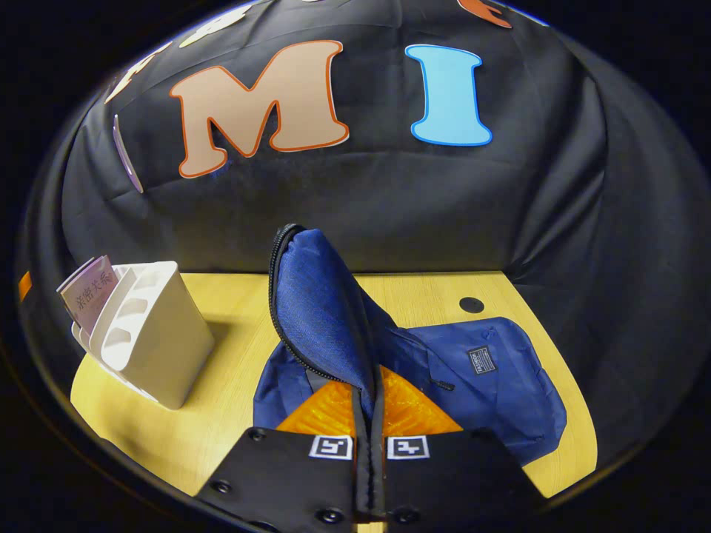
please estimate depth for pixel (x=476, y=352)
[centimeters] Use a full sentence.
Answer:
Looking through the camera, pixel (x=476, y=352) is about 28.9cm away.
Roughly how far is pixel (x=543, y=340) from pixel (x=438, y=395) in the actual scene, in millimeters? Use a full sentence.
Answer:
Taking depth into account, pixel (x=543, y=340) and pixel (x=438, y=395) are 267mm apart.
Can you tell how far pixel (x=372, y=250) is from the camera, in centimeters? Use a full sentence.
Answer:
The distance from the camera to pixel (x=372, y=250) is 54.2cm.
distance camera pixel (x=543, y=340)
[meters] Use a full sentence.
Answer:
Pixel (x=543, y=340) appears at a camera distance of 0.322m.
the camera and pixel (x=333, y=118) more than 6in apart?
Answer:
Yes.
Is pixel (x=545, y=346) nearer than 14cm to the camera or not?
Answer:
No.
